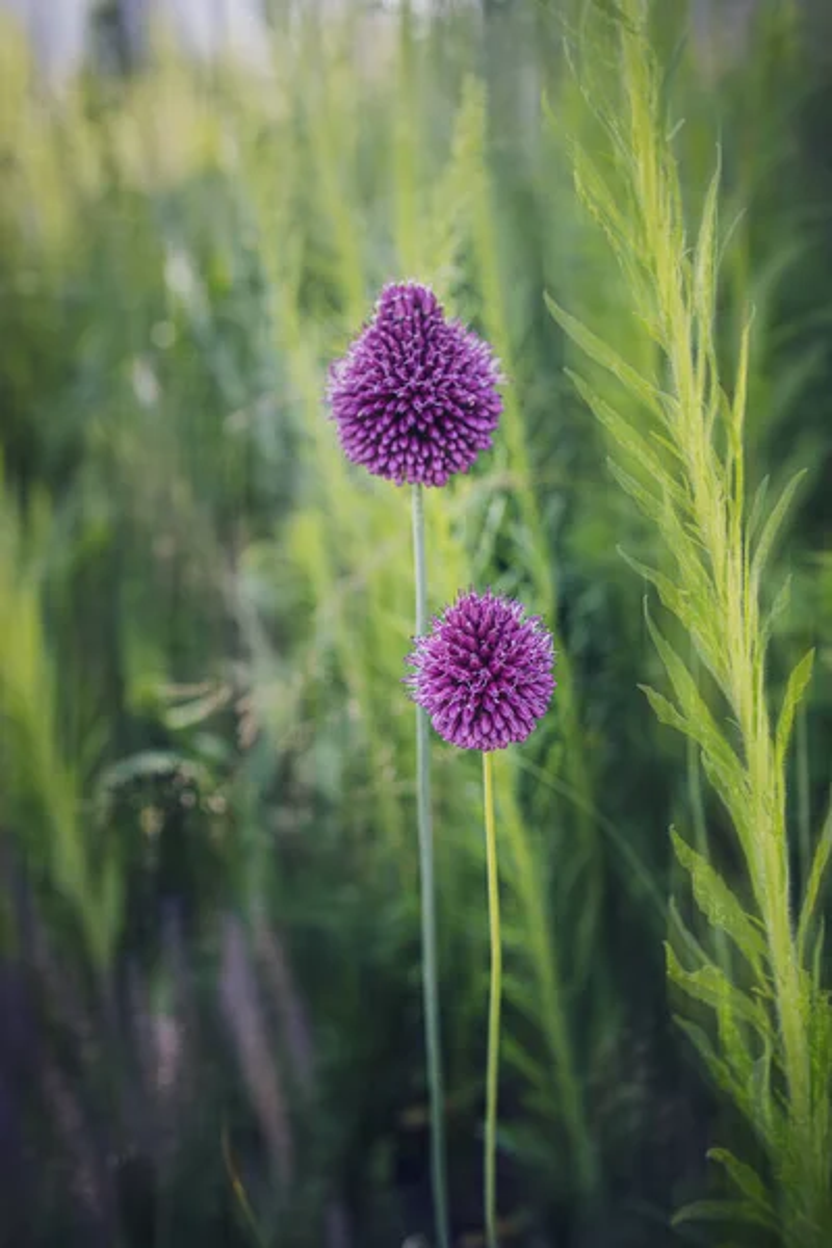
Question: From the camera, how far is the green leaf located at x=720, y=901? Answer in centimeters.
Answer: Approximately 25.0 cm

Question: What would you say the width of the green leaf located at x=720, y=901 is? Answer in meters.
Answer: Approximately 0.006 m

